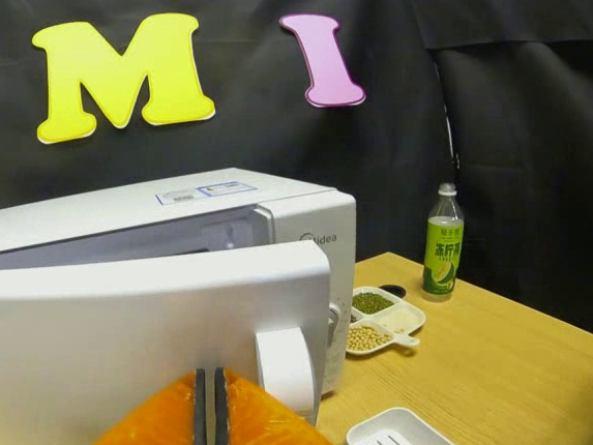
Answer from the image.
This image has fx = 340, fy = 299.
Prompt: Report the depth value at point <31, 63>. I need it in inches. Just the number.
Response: 15.1

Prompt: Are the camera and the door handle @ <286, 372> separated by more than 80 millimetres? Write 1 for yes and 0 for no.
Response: 1

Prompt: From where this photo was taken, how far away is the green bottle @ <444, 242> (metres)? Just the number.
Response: 0.456

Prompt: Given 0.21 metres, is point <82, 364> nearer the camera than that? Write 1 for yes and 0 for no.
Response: 1

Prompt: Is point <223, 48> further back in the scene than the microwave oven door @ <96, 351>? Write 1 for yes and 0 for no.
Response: 1

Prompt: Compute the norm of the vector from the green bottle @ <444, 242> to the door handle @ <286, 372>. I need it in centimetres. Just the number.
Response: 40.5

